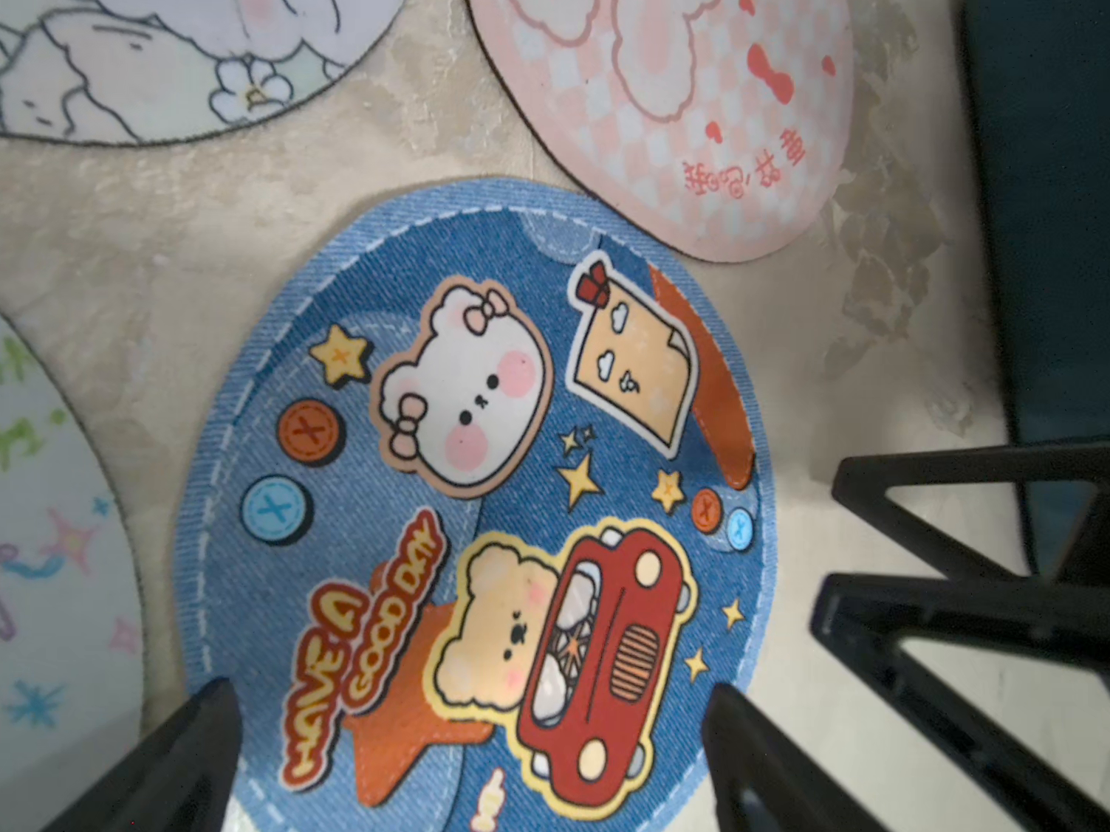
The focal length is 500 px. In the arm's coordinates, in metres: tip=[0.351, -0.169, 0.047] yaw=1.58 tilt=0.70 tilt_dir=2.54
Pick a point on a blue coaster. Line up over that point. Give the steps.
Blue coaster: at (472, 520)
Spot straight below the gripper: (437, 662)
Error right in the picture: about 0.008 m
Error up in the picture: about 0.032 m
Picture right, in the arm's axes = (cos(yaw), sin(yaw)) = (cos(1.58), sin(1.58)) = (-0.009, 1.000)
Picture up, in the arm's axes = (-sin(yaw), cos(yaw)) = (-1.000, -0.009)
Move = error right * picture right + error up * picture up = 0.008 * (-0.009, 1.000) + 0.032 * (-1.000, -0.009) = (-0.032, 0.008) m
Goal = tip + move = (0.351, -0.169) + (-0.032, 0.008) = (0.319, -0.161) m
Length of the move = sqrt((-0.032)^2 + 0.008^2) = 0.033 m
Already lined up (within 0.02 m)? 0.033 >= 0.02, so no
